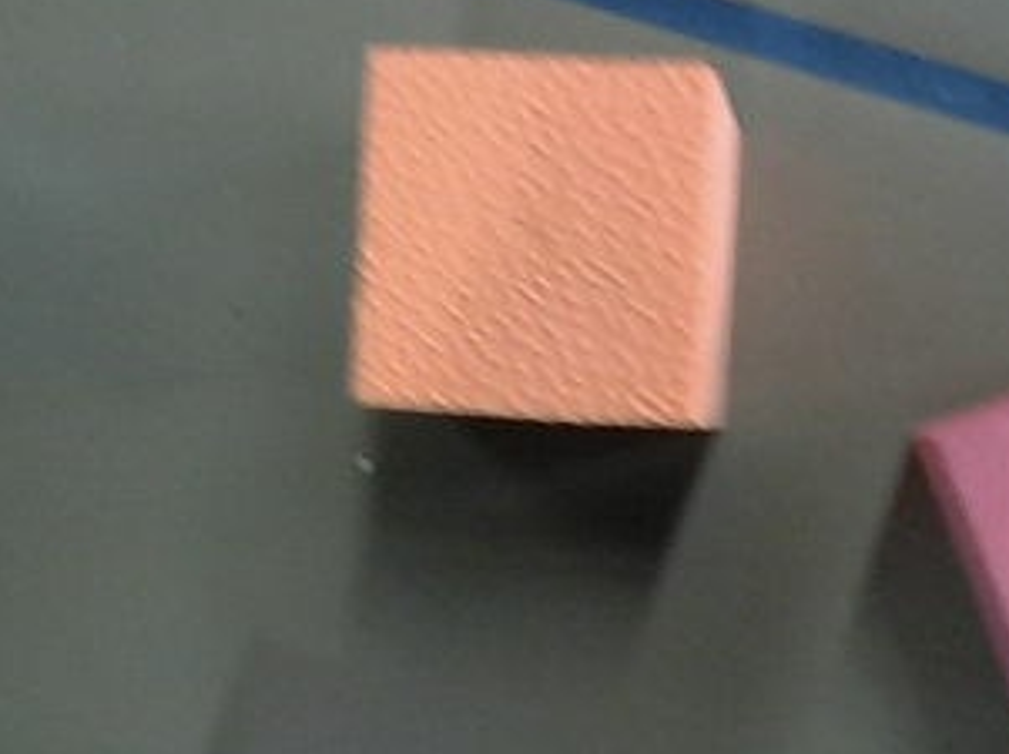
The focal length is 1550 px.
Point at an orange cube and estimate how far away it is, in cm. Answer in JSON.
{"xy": [544, 266], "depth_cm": 26.1}
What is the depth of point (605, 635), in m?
0.32
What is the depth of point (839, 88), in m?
0.31
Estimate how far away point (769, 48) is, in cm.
31.5
